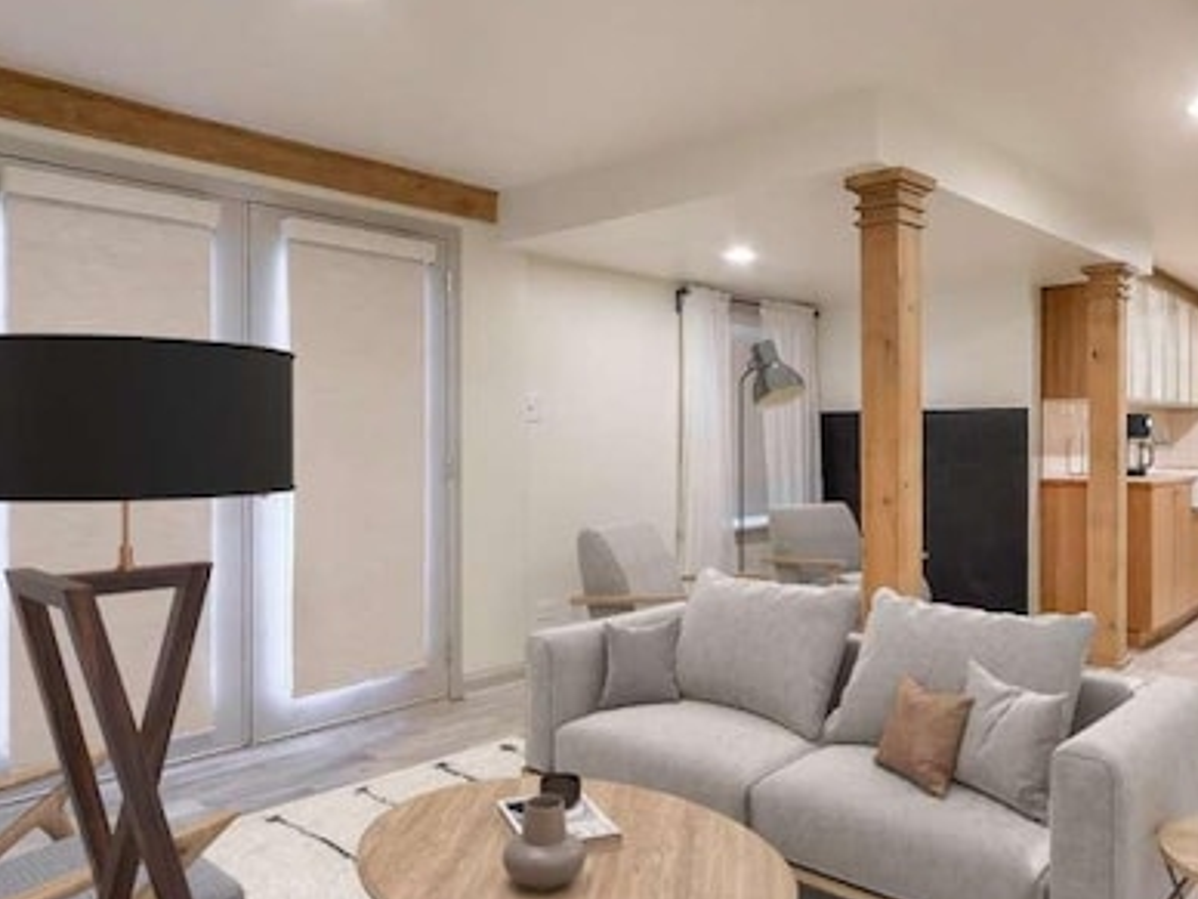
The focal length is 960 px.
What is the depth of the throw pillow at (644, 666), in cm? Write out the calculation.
Edge pixels: (639, 615), (639, 705)
True span ≈ 30.3 cm
Span in the image = 705 - 615 = 90 px
Distance = focal length × true span / span in the image = 960 × 30.3 / 90 = 323.2 cm
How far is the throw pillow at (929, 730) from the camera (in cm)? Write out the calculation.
Edge pixels: (955, 692), (930, 795)
True span ≈ 27.1 cm
Span in the image = √((955 - 930)² + (795 - 692)²) = 106 px
Distance = focal length × true span / span in the image = 960 × 27.1 / 106 = 245.4 cm
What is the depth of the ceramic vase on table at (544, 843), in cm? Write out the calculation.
Edge pixels: (544, 793), (544, 894)
True span ≈ 19.8 cm
Span in the image = 894 - 793 = 101 px
Distance = focal length × true span / span in the image = 960 × 19.8 / 101 = 188.2 cm
